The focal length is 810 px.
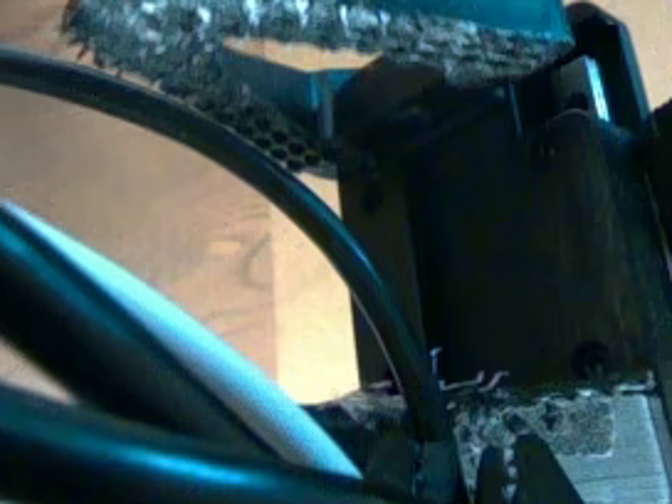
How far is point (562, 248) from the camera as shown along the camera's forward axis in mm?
137

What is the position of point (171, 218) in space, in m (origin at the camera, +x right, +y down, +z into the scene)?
(-0.139, -0.030, 0.730)

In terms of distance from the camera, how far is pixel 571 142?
5.36 inches

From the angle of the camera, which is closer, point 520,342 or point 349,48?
point 349,48

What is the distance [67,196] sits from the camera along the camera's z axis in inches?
22.97

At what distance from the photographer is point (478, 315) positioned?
5.97 inches

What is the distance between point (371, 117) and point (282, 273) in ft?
2.728

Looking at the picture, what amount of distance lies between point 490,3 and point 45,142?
0.478 meters

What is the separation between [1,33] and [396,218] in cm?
42.4

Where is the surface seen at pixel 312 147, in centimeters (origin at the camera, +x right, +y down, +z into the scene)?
(-0.4, -2.1, 15.9)

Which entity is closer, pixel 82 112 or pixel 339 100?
pixel 339 100

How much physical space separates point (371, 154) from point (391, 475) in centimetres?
9.0

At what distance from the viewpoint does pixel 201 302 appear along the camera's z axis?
792mm

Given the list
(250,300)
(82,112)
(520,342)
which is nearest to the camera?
(520,342)

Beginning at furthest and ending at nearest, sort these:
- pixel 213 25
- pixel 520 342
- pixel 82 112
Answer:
pixel 82 112
pixel 520 342
pixel 213 25

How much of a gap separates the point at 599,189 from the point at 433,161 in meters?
0.039

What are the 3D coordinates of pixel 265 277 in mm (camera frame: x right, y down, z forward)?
(-77, 28, 955)

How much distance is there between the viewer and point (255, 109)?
0.479ft

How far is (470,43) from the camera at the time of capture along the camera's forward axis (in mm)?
127

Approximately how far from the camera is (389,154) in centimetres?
16.2

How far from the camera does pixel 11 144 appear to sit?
525 millimetres

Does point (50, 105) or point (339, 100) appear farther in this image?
point (50, 105)

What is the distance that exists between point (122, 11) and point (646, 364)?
0.303ft
